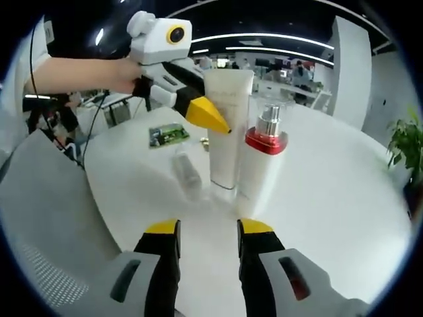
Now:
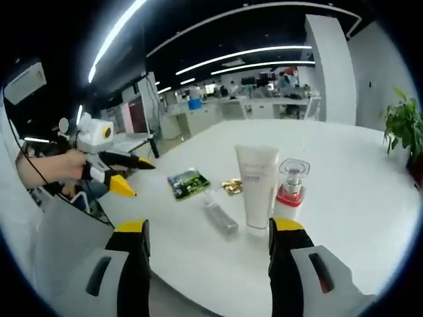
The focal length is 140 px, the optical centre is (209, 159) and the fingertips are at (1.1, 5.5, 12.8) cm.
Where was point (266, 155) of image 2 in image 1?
[236, 79]
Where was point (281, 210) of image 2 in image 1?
[251, 159]
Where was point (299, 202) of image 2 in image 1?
[276, 148]
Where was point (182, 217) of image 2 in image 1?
[149, 164]
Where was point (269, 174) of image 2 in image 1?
[239, 103]
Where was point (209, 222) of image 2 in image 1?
[173, 172]
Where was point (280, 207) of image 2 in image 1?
[250, 154]
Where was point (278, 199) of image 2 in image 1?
[248, 141]
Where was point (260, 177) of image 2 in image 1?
[227, 109]
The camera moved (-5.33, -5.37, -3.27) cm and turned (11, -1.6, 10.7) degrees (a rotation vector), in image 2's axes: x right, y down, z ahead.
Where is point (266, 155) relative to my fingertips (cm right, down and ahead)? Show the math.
Same point in image 1: (236, 79)
Lens distortion: too large to triangulate
Estimated depth ≈ 16.6 cm
Right of the camera ≈ 7.1 cm
Down from the camera ≈ -0.5 cm
From the fingertips = (right, down, depth) − fingertips = (7.1, -0.5, 16.6) − (1.1, 5.5, 12.8) = (6.0, -6.0, 3.8) cm
Between the fingers? no
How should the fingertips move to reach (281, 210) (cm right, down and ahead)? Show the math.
Same point in image 1: (251, 159)
Lens distortion: too large to triangulate
Estimated depth ≈ 16.3 cm
Right of the camera ≈ 9.8 cm
Down from the camera ≈ 6.9 cm
From the fingertips = (right, down, depth) − fingertips = (9.8, 6.9, 16.3) − (1.1, 5.5, 12.8) = (8.7, 1.4, 3.5) cm
Between the fingers? no
